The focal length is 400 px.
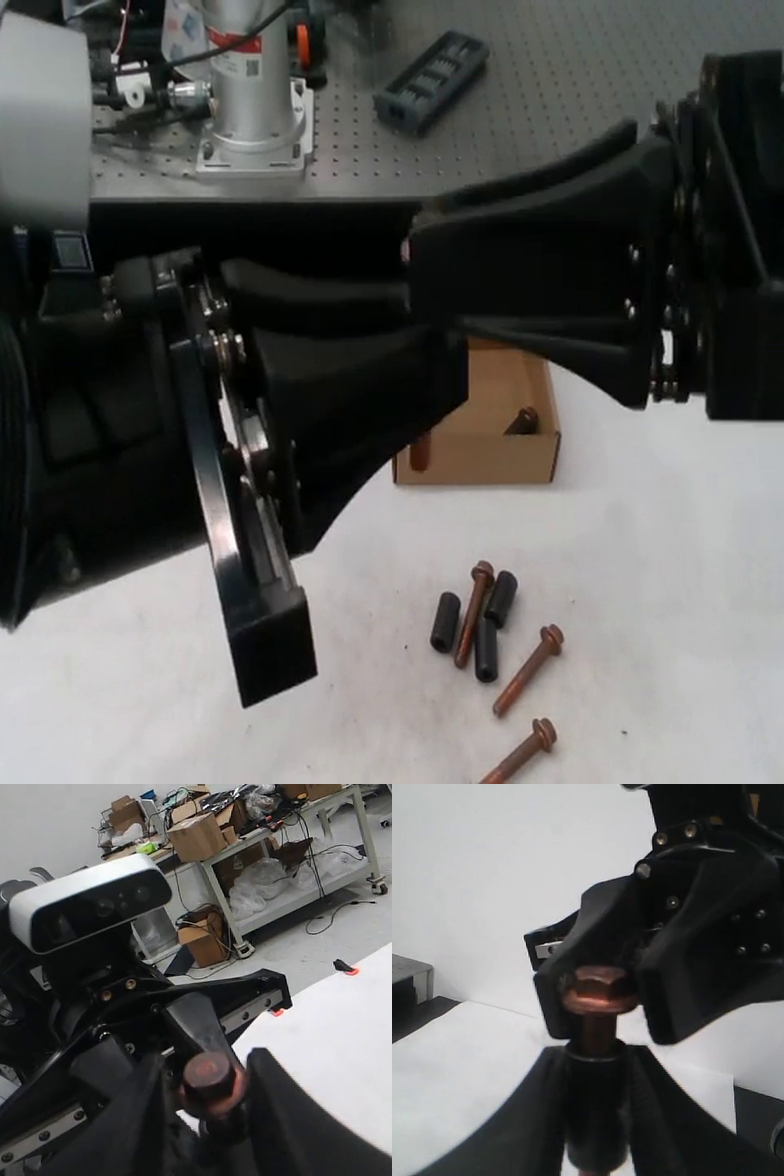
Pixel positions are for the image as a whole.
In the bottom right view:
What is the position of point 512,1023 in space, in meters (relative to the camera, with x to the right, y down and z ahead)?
(-0.165, 0.093, 0.886)

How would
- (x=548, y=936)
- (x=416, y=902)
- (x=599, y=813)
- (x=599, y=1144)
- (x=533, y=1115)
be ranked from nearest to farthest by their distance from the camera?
(x=533, y=1115) < (x=599, y=1144) < (x=548, y=936) < (x=599, y=813) < (x=416, y=902)

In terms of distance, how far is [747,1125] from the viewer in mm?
682

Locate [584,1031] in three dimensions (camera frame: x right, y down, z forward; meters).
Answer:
(-0.001, 0.014, 0.107)

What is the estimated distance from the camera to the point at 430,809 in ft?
2.674

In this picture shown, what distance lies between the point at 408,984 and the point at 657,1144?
36.81 inches

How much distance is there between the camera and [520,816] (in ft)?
2.463

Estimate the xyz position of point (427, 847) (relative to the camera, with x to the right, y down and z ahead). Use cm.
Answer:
(-33.8, -28.0, 84.8)

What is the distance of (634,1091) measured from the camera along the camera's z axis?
9.8 centimetres

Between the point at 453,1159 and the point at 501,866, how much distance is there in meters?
0.791

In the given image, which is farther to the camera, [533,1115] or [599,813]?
[599,813]

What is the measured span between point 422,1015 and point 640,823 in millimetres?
596

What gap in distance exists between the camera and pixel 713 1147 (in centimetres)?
6.9

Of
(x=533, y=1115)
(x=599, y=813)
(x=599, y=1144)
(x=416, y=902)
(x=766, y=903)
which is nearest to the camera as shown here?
(x=533, y=1115)

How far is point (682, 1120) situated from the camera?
7.9cm

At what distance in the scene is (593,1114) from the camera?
0.104 metres

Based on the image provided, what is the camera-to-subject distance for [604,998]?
0.337ft

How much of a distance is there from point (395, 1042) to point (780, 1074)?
719mm

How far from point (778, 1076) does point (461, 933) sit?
2.323 feet

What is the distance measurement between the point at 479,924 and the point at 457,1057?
289 millimetres

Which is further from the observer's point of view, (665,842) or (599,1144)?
(665,842)

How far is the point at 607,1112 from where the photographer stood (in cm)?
10.4

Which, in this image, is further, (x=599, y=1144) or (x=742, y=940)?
(x=742, y=940)
